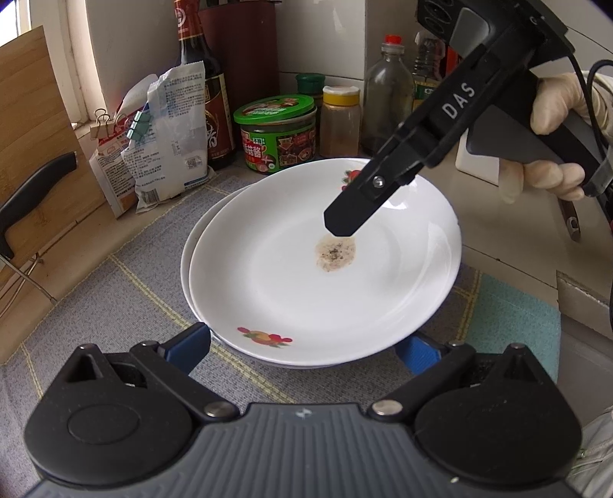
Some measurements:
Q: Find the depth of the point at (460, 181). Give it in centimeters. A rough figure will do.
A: Roughly 33cm from the viewpoint.
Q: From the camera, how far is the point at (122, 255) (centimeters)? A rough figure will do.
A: 25cm from the camera.
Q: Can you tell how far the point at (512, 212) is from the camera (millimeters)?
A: Depth: 286mm.
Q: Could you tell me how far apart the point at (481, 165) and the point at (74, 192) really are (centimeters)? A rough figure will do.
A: It comes to 49cm.
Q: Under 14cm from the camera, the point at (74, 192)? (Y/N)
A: N
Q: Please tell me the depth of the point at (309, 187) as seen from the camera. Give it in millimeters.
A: About 225mm.
